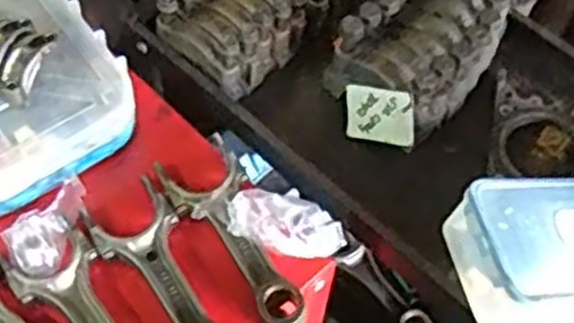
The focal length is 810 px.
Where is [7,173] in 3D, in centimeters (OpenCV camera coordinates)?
(-25.6, 1.1, 73.3)

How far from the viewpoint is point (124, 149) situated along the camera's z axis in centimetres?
80.8

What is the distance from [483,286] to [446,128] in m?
0.234

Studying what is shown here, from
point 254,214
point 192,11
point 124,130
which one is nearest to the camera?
point 254,214

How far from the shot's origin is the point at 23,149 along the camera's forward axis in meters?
0.736

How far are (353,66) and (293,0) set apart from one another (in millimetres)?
97

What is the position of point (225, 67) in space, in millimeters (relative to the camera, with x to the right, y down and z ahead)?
(-66, -101, 865)

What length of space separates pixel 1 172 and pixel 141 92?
166 millimetres

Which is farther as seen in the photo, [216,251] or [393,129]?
[393,129]

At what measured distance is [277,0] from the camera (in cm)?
88.1

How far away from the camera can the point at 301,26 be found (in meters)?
0.909

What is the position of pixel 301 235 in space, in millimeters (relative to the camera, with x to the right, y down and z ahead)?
(12, 65, 709)

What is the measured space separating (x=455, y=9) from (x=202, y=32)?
0.900ft

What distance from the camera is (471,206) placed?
0.718 meters

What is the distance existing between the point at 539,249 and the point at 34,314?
1.454 feet

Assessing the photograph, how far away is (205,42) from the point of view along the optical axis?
86.2cm

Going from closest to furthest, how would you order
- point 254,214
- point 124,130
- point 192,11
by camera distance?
point 254,214, point 124,130, point 192,11

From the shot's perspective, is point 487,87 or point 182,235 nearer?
point 182,235

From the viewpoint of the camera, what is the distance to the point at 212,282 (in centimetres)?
73.0

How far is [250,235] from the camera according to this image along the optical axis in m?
0.715

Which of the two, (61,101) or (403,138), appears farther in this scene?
(403,138)

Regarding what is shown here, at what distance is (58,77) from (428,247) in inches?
16.30

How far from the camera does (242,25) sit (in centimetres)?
85.1
